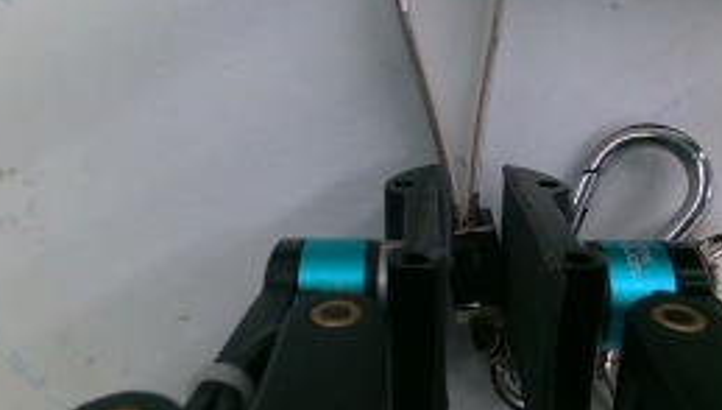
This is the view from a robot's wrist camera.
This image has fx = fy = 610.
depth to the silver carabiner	0.108 m.
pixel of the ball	Not in view.
